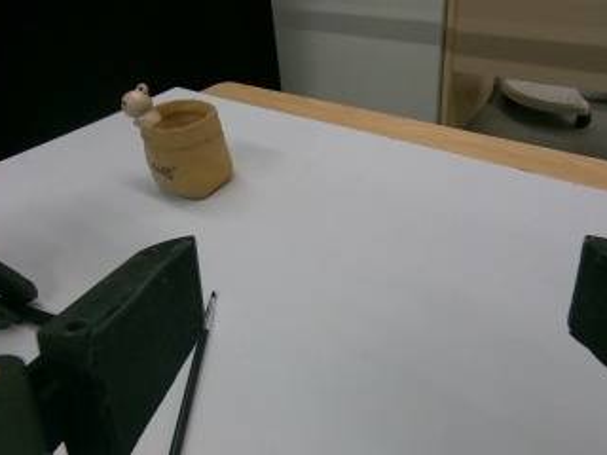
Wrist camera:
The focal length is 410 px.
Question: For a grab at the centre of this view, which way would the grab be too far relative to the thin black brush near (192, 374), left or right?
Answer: right

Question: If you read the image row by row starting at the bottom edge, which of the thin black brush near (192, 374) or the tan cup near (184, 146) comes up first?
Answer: the thin black brush

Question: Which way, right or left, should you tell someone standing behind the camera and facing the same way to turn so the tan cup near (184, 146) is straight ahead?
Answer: left

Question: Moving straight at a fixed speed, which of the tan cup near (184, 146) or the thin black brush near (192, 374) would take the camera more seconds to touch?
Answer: the tan cup

